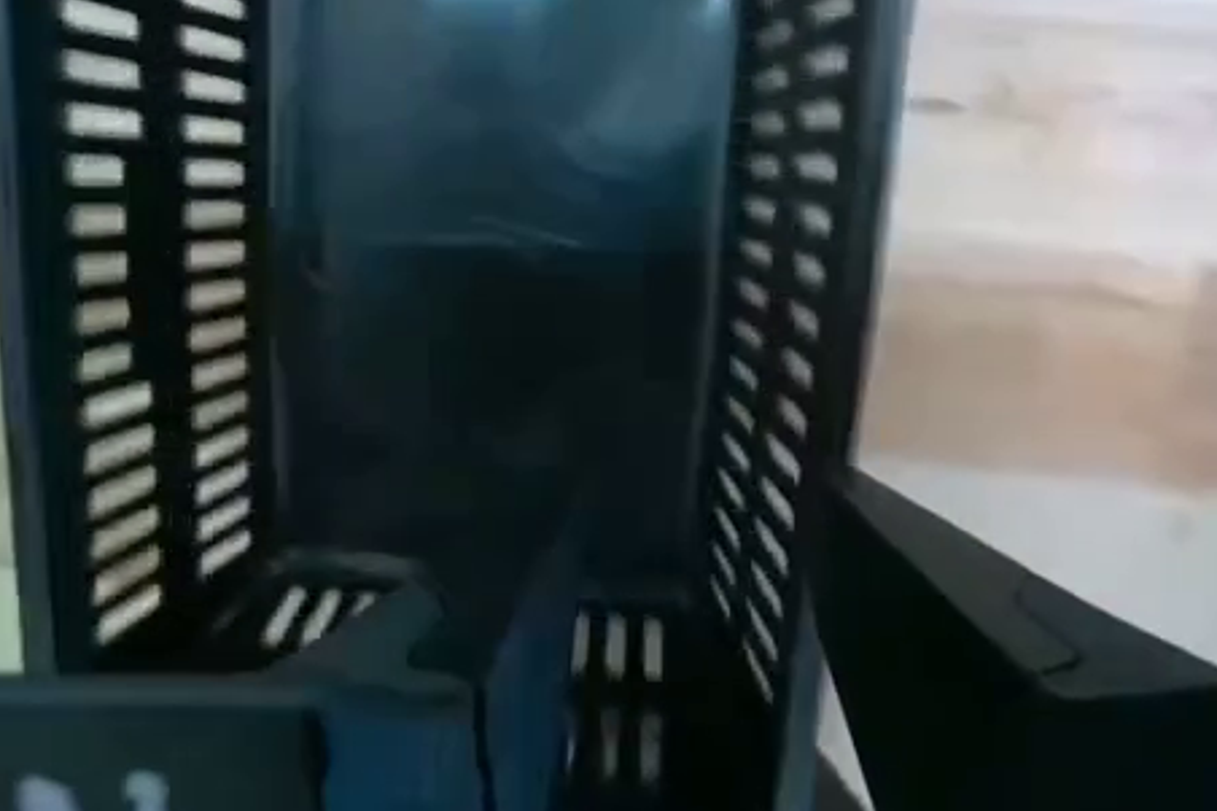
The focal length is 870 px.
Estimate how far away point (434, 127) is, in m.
0.158
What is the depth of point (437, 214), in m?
0.161
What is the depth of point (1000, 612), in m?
0.066
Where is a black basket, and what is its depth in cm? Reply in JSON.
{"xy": [442, 117], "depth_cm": 15.8}
